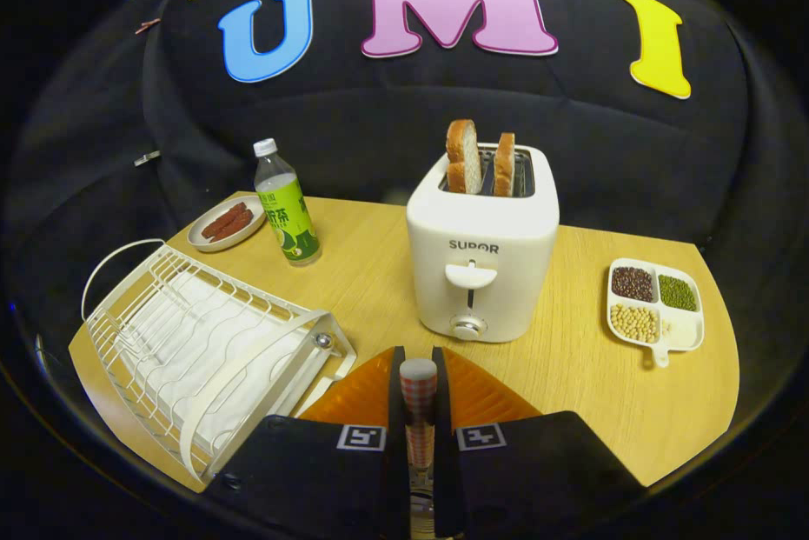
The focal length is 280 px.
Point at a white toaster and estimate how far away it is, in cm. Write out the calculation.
Location: (480, 253)
Edges: (411, 255), (556, 239)
Apparent size = sqrt((556 - 411)^2 + (255 - 239)^2) = 146 px
True size: about 11.4 cm
Distance = focal length * true size / apparent size = 280 * 11.4 / 146 = 21.9 cm
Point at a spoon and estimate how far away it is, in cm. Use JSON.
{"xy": [419, 392], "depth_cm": 9.2}
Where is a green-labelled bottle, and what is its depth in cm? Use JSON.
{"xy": [286, 206], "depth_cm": 34.3}
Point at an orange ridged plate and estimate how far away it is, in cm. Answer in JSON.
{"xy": [349, 401], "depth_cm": 8.6}
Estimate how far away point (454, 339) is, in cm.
28.7
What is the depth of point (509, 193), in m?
0.235
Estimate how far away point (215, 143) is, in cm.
64.4
